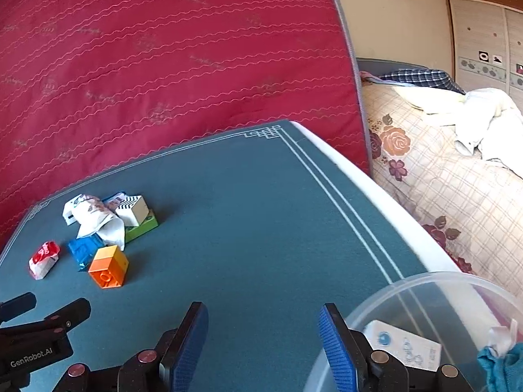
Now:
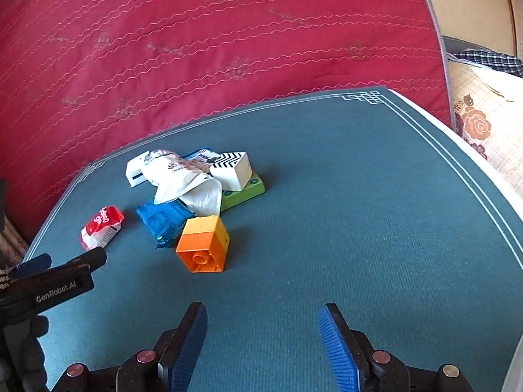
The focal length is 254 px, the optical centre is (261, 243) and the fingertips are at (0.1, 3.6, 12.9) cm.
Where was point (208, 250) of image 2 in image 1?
[108, 269]
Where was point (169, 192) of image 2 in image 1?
[87, 229]
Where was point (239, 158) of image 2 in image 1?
[135, 201]
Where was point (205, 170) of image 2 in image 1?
[114, 210]
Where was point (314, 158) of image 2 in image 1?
[202, 194]
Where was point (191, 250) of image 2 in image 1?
[97, 270]
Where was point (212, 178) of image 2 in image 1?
[117, 217]
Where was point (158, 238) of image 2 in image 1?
[80, 264]
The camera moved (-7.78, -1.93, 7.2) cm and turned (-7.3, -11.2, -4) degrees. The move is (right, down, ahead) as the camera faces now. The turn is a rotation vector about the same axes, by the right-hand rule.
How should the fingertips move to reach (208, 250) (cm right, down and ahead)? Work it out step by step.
Match in image 1: (108, 269)
Lens distortion: too large to triangulate
Depth ≈ 20.1 cm
Right of the camera = (x - centre x) × depth / focal length = (208 - 261) × 20.1 / 254 = -4.2 cm
Down from the camera = (y - centre y) × depth / focal length = (250 - 243) × 20.1 / 254 = 0.6 cm
Offset = (right, down, depth) - fingertips = (-4.2, 0.6, 20.1) - (0.1, 3.6, 12.9) = (-4.3, -3.0, 7.2) cm
Is that point where the fingertips would close? no
